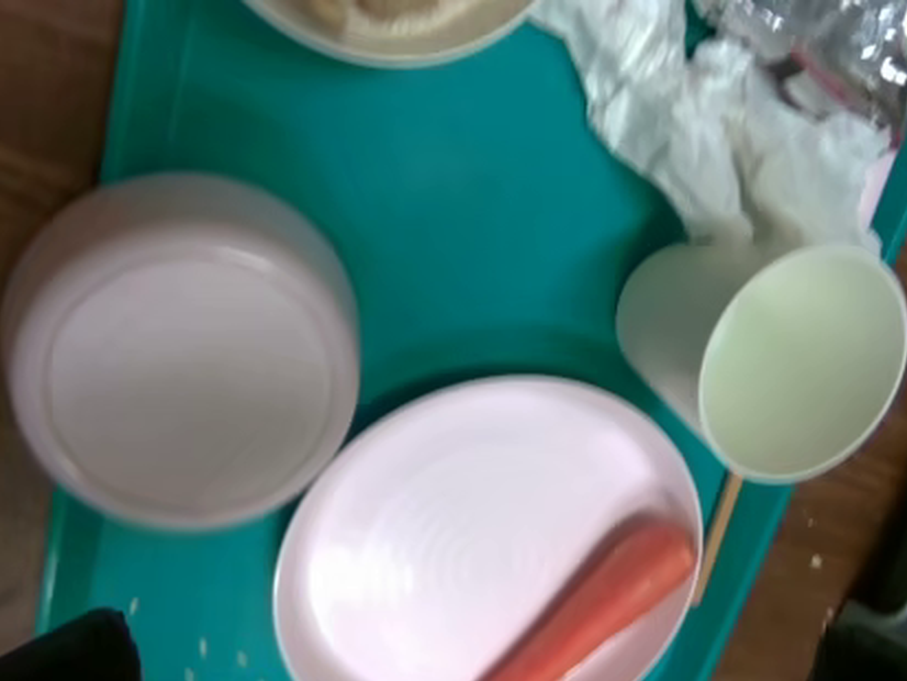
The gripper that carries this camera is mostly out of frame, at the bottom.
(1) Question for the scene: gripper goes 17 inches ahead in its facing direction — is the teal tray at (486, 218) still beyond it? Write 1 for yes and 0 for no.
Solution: 0
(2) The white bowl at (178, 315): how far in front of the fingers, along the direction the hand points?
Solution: 4.6 inches
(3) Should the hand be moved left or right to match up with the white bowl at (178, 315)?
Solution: left
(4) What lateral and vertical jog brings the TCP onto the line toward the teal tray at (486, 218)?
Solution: 0.2 inches right, 0.6 inches up
